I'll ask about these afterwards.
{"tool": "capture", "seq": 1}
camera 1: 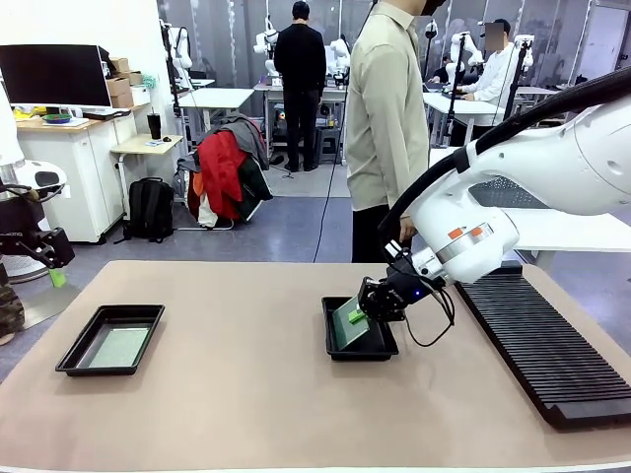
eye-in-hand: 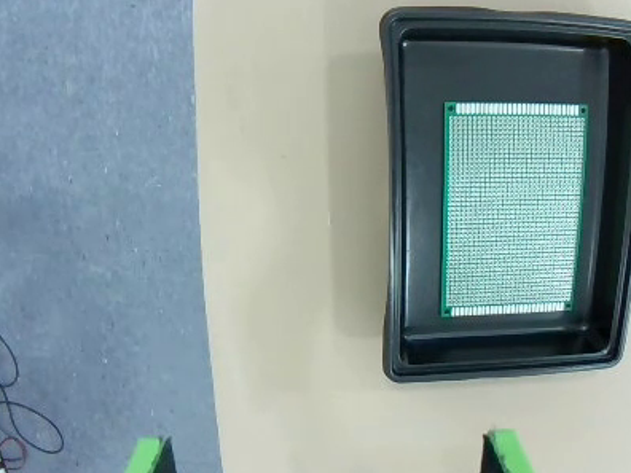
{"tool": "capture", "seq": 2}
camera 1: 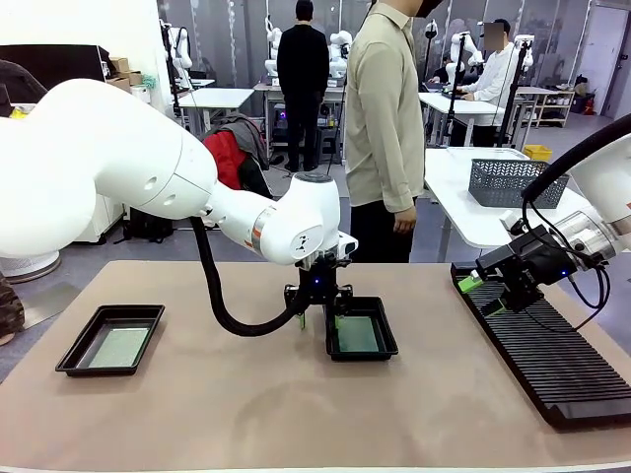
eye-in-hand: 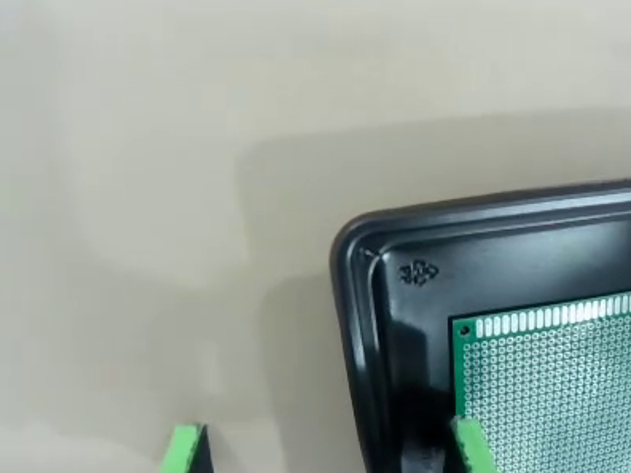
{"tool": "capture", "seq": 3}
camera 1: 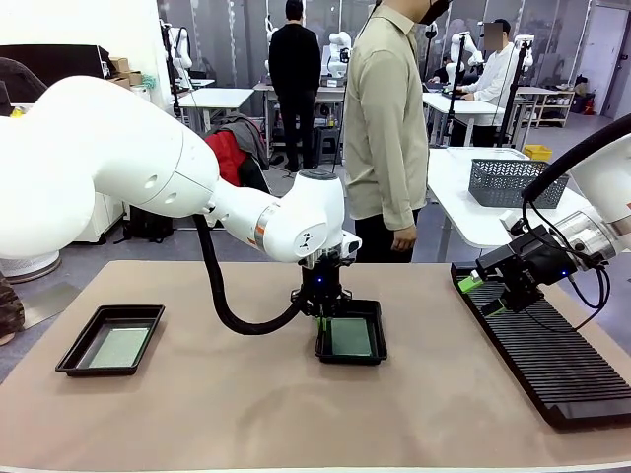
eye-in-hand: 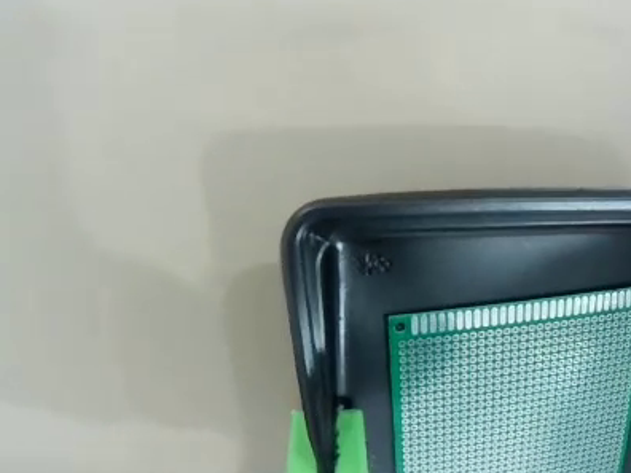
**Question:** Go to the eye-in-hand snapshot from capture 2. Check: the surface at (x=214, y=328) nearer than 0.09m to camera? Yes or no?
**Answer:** no

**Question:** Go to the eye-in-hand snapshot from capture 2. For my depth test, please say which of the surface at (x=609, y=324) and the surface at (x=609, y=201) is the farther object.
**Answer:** That would be the surface at (x=609, y=324).

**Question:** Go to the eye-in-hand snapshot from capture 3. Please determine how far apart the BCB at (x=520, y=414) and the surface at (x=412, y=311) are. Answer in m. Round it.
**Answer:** Roughly 0.05m in a straight line.

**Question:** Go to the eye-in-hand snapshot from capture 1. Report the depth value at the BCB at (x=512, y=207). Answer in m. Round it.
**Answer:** About 0.30m from the camera.

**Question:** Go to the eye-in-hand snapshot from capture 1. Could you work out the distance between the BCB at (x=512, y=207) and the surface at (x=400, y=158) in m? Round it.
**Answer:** roughly 0.08m

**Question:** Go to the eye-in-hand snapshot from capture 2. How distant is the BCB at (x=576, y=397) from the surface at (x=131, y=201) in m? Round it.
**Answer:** Estimated: 0.14m.

